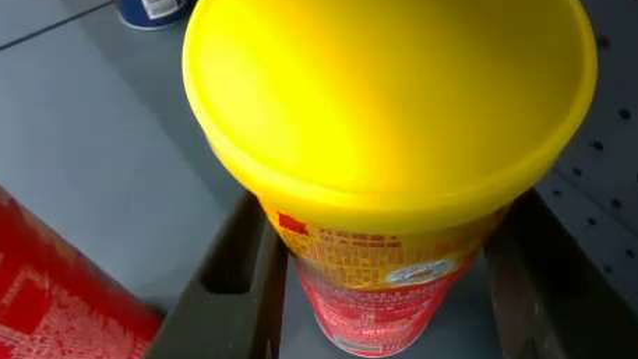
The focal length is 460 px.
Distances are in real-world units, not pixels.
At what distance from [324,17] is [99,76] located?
367mm

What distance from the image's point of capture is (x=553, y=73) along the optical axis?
0.070m

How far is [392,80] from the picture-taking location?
0.072 metres

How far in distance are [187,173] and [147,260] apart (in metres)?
0.067

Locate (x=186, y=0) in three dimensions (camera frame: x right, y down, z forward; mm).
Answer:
(-113, -154, 410)

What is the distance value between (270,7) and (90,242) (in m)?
0.276

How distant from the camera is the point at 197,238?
0.310 m

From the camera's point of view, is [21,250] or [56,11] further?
[56,11]

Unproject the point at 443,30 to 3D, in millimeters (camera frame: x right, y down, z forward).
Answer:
(20, -24, 75)

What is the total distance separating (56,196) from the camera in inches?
12.99

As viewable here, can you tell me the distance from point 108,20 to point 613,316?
46.1cm

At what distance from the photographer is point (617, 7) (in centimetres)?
20.5

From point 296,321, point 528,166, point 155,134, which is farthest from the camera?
point 155,134

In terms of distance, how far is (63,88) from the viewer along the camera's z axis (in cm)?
38.6

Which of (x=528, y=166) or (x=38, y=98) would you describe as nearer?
(x=528, y=166)

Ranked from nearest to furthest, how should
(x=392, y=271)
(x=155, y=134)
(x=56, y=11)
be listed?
(x=392, y=271), (x=155, y=134), (x=56, y=11)

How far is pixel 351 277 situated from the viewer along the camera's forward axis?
0.095 metres

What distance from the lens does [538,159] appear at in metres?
0.065

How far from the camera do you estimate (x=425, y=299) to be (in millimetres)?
120

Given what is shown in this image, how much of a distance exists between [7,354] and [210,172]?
197mm

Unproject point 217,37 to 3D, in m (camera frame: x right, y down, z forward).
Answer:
(-0.017, -0.024, 0.080)

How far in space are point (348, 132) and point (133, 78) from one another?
14.37 inches

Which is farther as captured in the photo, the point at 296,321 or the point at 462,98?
the point at 296,321
